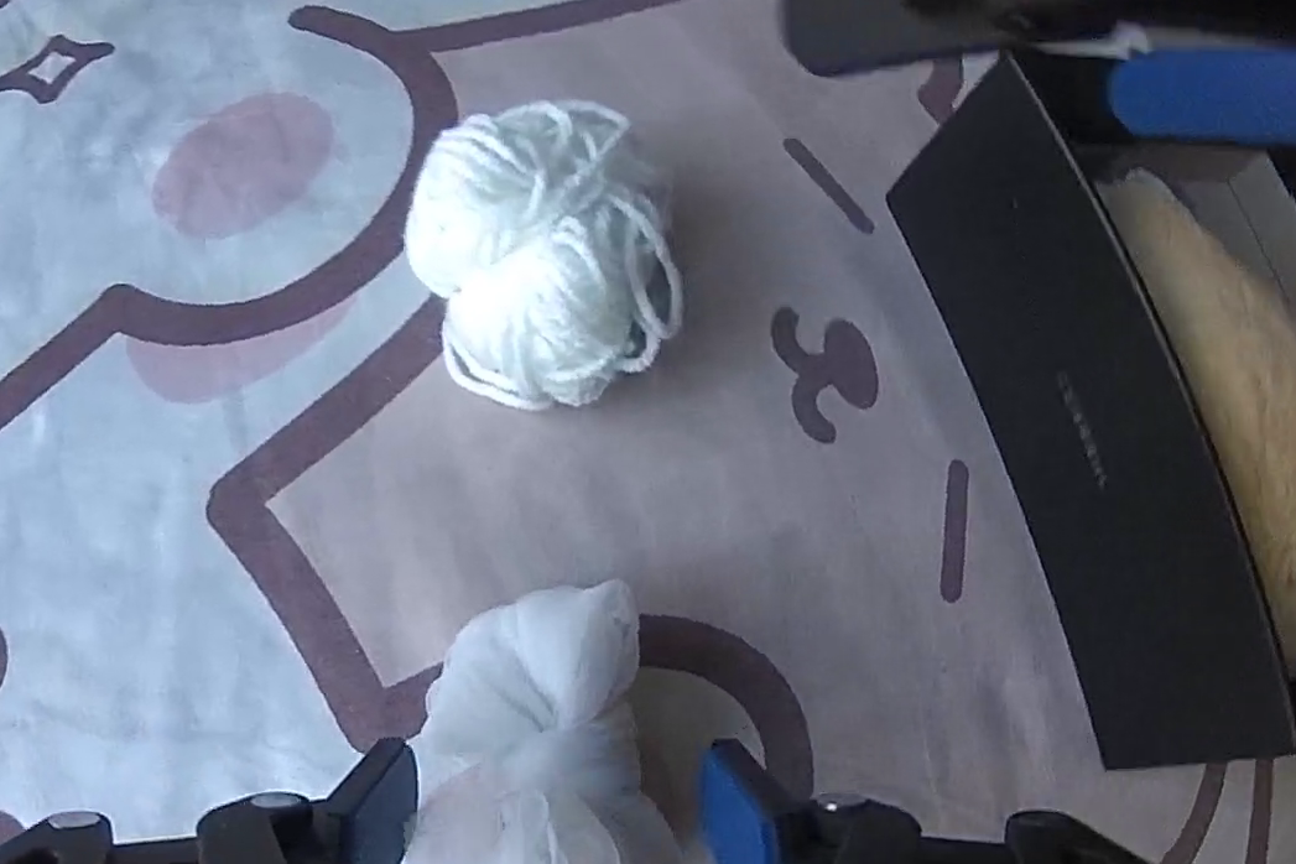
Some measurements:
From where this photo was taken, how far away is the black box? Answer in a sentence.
The black box sits about 199mm away.

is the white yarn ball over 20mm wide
yes

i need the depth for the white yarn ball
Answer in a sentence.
The depth is 176mm.

